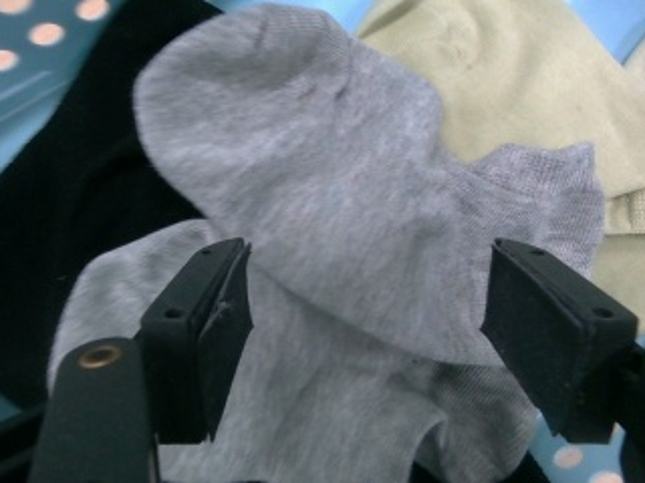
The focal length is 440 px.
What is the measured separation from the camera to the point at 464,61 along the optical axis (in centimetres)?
15.4

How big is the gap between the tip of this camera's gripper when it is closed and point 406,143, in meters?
0.04

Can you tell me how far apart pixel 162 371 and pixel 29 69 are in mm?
116

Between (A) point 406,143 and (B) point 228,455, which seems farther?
(A) point 406,143

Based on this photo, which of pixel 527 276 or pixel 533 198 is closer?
pixel 527 276

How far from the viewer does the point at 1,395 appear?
13.0 cm

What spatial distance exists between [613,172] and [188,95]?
13.8cm

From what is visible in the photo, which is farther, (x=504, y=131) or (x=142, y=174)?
(x=504, y=131)

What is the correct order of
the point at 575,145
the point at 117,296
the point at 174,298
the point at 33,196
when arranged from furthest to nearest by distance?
the point at 575,145 > the point at 33,196 > the point at 117,296 > the point at 174,298

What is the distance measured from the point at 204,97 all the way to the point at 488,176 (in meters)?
0.09

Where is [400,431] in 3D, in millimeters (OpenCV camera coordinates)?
(20, 50, 114)

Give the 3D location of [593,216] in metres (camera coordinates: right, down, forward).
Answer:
(0.081, -0.008, 0.130)

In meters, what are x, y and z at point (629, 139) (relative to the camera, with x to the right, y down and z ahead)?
(0.104, -0.034, 0.145)

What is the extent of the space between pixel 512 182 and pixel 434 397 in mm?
69

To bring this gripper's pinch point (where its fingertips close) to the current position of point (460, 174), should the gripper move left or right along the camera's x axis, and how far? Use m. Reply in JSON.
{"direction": "right", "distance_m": 0.032}

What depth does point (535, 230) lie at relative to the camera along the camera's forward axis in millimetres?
132

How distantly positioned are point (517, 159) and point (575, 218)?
0.03m

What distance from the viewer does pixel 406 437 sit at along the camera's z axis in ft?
0.38

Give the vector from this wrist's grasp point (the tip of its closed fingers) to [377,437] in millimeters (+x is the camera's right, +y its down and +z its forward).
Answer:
(3, 40, -7)

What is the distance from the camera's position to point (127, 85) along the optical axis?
134 mm

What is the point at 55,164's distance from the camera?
131mm

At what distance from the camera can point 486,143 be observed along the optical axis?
0.498 feet

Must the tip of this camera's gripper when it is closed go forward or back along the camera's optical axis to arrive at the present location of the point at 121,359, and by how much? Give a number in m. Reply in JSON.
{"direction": "back", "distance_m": 0.050}

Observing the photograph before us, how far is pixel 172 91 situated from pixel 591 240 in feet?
0.41

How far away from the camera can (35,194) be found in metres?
0.13

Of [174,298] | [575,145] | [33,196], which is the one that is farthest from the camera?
[575,145]

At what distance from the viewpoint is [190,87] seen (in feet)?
0.37
